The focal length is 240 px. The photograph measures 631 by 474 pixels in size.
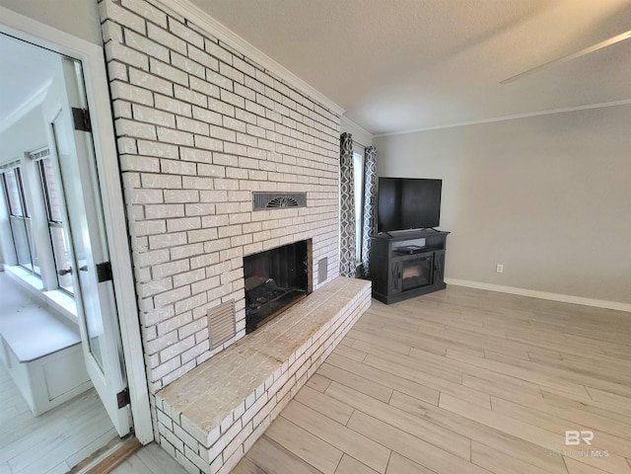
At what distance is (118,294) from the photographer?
120 cm

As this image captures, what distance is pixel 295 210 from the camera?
230 cm

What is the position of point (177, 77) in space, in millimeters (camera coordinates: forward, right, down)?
(1308, -736, -853)

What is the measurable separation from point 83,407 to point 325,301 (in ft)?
6.57

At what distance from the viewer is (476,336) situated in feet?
7.98

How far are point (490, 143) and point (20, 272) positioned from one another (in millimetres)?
6329

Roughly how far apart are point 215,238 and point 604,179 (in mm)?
4340

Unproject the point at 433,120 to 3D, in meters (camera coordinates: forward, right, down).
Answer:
(3.41, 1.65, -1.62)

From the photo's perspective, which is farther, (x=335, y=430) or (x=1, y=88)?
(x=1, y=88)

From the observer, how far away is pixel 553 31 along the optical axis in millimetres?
1538

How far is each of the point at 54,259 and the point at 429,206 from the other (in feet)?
14.9

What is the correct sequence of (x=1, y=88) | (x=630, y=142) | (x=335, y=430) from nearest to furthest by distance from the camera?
(x=335, y=430), (x=1, y=88), (x=630, y=142)

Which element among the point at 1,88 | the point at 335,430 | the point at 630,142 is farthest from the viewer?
the point at 630,142

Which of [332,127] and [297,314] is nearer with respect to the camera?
[297,314]

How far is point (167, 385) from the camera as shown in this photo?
1360 millimetres

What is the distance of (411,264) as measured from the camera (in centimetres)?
346

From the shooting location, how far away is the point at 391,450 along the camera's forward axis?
133cm

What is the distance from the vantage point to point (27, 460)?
139 centimetres

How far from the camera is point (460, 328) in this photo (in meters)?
2.58

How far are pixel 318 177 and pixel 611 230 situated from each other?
355 centimetres

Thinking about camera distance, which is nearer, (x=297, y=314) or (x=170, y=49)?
(x=170, y=49)

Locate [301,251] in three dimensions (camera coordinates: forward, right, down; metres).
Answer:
(2.63, -0.15, 0.15)

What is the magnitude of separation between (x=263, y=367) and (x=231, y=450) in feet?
1.32
